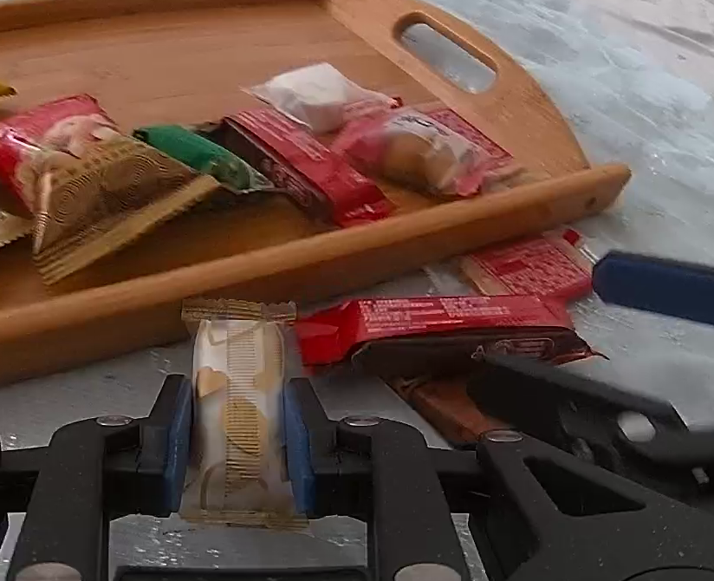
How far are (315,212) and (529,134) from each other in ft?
0.45

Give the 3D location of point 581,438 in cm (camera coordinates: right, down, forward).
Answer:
(4.9, 3.2, 13.2)

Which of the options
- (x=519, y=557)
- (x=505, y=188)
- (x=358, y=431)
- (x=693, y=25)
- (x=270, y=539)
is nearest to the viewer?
(x=519, y=557)

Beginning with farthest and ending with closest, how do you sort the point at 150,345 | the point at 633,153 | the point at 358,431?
the point at 633,153 > the point at 150,345 > the point at 358,431

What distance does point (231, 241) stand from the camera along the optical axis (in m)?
0.23

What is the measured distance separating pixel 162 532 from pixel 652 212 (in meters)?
0.29

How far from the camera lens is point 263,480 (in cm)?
12.5

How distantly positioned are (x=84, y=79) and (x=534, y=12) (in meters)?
0.41

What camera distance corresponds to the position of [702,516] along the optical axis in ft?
0.24

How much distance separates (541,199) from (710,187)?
0.18 metres

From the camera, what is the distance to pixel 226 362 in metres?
0.14

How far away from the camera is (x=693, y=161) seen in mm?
384

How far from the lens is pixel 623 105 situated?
416 millimetres

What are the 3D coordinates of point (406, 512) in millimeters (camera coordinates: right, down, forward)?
(7, 28, 79)

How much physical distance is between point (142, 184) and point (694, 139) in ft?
1.29

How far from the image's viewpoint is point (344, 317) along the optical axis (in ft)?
0.64

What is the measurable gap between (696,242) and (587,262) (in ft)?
0.29

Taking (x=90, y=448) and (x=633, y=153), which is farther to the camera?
(x=633, y=153)

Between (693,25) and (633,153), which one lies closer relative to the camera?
(633,153)

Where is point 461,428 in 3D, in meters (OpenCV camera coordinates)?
(0.032, 0.041, 0.188)

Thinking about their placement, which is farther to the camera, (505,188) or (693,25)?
(693,25)

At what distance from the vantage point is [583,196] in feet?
0.93

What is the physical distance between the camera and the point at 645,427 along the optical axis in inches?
4.76
